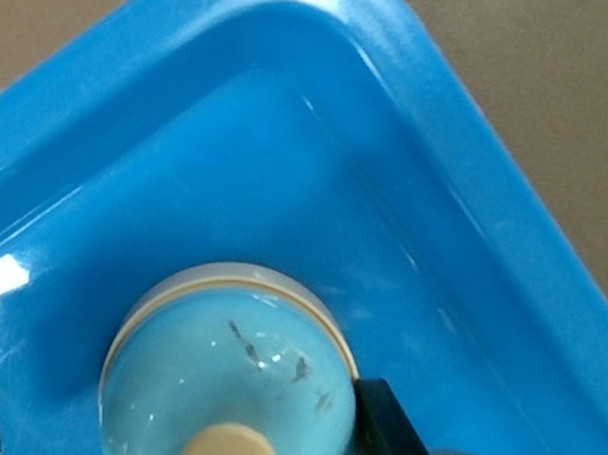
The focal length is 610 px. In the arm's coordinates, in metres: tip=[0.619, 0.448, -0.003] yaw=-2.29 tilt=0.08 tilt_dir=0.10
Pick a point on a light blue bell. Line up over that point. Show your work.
Light blue bell: pixel (227, 413)
Where the gripper would land: (174, 392)
Offset right in the picture: about 0.016 m
Offset up in the picture: about 0.015 m (as if seen from straight overhead; perspective puts the point's pixel below the landing spot)
Picture right, in the arm's axes = (cos(yaw), sin(yaw)) = (cos(-2.29), sin(-2.29)) = (-0.659, -0.752)
Picture up, in the arm's axes = (-sin(yaw), cos(yaw)) = (0.752, -0.659)
Move = offset right * picture right + offset up * picture up = 0.016 * (-0.659, -0.752) + 0.015 * (0.752, -0.659) = (0.001, -0.022) m
Target = tip + move = (0.619, 0.448) + (0.001, -0.022) = (0.620, 0.426) m
Distance to move = sqrt(0.001^2 + (-0.022)^2) = 0.022 m
Already lined up (within 0.02 m)? 0.022 >= 0.02, so no
